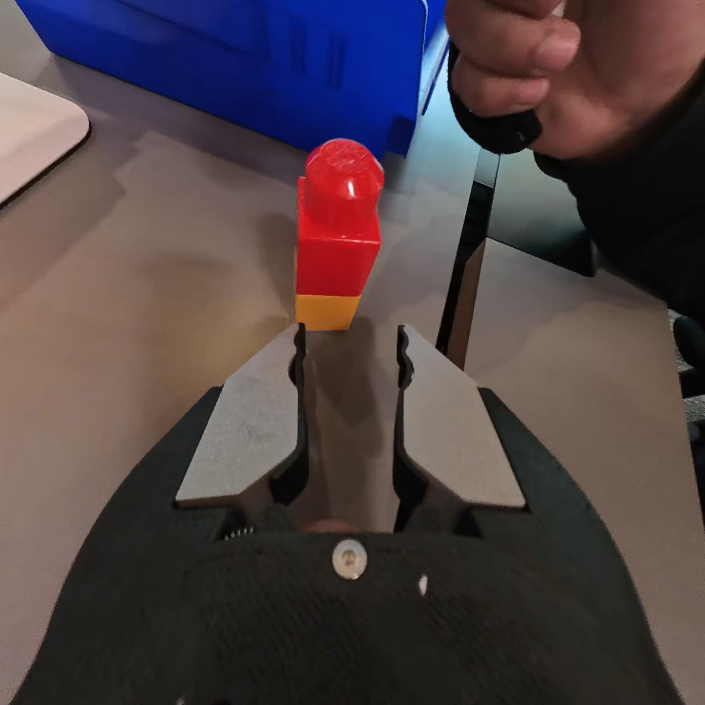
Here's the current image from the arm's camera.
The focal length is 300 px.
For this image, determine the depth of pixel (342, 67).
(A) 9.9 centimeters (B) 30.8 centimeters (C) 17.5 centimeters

(C)

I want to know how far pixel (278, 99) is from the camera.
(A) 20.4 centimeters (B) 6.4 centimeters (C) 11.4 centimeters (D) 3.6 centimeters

(A)

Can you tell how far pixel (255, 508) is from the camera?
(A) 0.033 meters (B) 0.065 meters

(B)

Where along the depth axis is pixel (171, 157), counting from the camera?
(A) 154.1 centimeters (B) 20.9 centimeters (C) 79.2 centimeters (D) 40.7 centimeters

(B)

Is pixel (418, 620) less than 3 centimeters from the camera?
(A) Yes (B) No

(B)

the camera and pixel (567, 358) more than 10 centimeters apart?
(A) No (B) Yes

(B)

